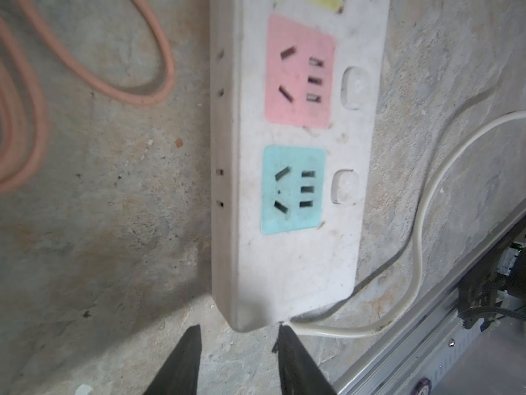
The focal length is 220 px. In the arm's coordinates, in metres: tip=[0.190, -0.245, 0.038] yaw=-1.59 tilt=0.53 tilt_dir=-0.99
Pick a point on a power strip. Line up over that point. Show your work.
Power strip: pixel (295, 62)
Spot straight below the gripper: (234, 331)
Error right in the picture ≈ 0.024 m
Error up in the picture ≈ 0.104 m
Picture right, in the arm's axes = (cos(yaw), sin(yaw)) = (cos(-1.59), sin(-1.59)) = (-0.019, -1.000)
Picture up, in the arm's axes = (-sin(yaw), cos(yaw)) = (1.000, -0.019)
Move = error right · picture right + error up · picture up = 0.024 · (-0.019, -1.000) + 0.104 · (1.000, -0.019) = (0.104, -0.026) m
Goal = tip + move = (0.190, -0.245) + (0.104, -0.026) = (0.294, -0.271) m
Distance to move = √(0.104² + (-0.026)²) = 0.107 m
Lined up already (within 0.02 m)? 0.107 ≥ 0.02, so no
